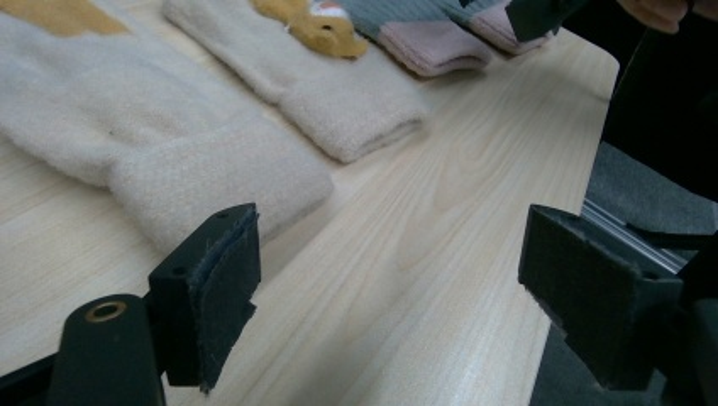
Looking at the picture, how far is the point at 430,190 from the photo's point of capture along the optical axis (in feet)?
0.633

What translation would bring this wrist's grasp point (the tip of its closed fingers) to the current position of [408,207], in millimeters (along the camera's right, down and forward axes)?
(15, -5, 68)

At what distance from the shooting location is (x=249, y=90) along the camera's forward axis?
0.672ft

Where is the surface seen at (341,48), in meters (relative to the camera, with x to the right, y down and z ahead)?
(-0.011, -0.094, 0.223)

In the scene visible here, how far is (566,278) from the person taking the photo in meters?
0.082

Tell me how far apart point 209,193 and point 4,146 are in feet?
0.293

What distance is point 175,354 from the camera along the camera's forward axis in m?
0.064

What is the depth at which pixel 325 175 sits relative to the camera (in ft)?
0.533

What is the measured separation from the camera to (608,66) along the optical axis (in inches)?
14.57

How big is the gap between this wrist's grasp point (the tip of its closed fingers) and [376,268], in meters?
0.047

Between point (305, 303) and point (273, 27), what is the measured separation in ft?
0.581

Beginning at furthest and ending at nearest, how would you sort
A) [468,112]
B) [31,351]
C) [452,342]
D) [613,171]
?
[613,171]
[468,112]
[452,342]
[31,351]

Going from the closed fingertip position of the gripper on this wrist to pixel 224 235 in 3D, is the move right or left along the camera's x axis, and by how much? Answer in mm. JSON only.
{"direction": "left", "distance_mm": 38}

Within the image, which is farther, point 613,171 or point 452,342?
point 613,171

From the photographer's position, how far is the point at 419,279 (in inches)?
6.23

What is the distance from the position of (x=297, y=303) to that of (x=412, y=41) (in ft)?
0.648

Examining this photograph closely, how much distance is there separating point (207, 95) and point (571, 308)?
6.81 inches

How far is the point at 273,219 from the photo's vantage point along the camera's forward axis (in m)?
0.138

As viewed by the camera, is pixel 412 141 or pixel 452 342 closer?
pixel 452 342

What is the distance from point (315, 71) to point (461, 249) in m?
0.128

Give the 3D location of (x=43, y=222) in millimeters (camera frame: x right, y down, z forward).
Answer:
(-114, 7, 131)

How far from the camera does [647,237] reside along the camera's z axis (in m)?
1.222

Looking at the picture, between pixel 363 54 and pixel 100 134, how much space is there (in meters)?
0.162

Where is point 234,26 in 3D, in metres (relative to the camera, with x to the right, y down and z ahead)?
(-0.077, -0.110, 0.227)

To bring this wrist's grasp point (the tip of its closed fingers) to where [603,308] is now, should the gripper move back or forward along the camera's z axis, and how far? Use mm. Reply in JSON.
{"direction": "back", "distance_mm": 42}

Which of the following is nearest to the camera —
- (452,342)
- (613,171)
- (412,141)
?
(452,342)

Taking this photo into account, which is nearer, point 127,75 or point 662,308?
point 662,308
